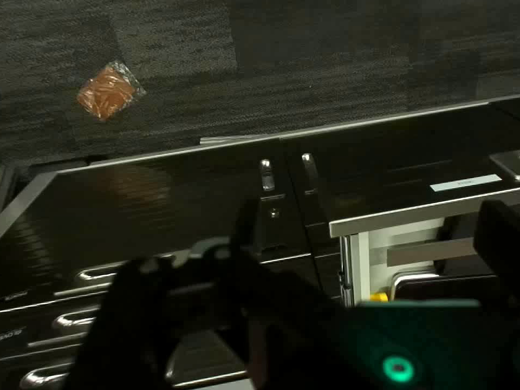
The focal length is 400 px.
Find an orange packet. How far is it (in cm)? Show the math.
Position in the image: (110, 91)
Opposite edges: (85, 109), (132, 73)
Span in the image = √((132 − 85)² + (109 − 73)²) = 59 px
Actual span ≈ 18.6 cm
Distance = focal length × actual span ÷ span in the image = 400 × 18.6 ÷ 59 = 126.1 cm
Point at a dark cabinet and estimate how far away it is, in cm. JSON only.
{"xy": [194, 201], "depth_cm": 85.8}
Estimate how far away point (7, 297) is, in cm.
63.6
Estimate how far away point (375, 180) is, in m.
0.437
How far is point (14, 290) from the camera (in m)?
0.647
